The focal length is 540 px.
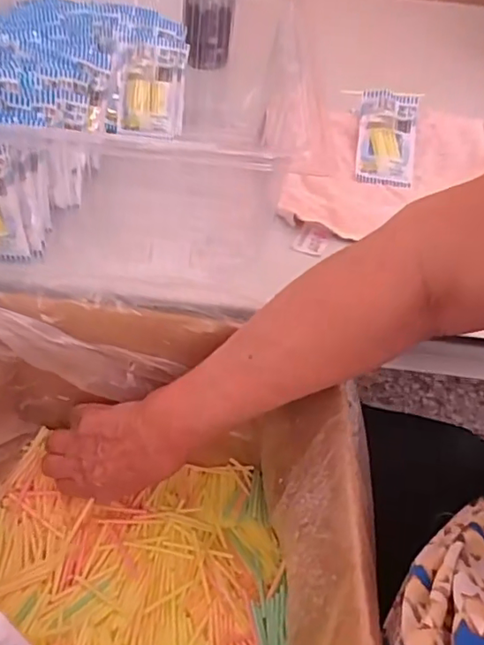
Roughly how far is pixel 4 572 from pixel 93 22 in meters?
0.58

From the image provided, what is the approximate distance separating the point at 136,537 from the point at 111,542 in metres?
0.02

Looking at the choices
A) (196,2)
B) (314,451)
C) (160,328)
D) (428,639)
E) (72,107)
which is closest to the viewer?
(428,639)

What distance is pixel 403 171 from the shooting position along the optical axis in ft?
2.11

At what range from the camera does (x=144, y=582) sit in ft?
1.39

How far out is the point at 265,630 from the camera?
401mm

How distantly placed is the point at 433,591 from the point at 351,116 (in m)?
0.56

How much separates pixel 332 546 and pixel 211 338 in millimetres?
175

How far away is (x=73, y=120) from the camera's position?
0.52m

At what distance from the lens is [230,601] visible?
41.3cm

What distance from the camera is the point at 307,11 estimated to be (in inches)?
51.84

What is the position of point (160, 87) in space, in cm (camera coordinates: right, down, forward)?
(-9.4, -26.1, 63.8)

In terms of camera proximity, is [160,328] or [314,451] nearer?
[314,451]

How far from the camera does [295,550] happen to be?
33.0 cm

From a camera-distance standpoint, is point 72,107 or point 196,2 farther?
point 196,2

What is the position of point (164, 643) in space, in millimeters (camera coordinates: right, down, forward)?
(-60, 251, 398)

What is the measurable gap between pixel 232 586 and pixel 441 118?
551 mm

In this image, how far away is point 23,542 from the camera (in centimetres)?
43.0

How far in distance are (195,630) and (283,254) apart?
1.092 feet

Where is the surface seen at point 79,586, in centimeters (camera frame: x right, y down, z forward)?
(-13.2, 21.3, 41.2)

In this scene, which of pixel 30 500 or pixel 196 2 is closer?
pixel 30 500

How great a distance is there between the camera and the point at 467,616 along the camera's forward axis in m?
0.23

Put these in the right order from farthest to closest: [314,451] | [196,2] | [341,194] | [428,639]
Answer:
1. [196,2]
2. [341,194]
3. [314,451]
4. [428,639]
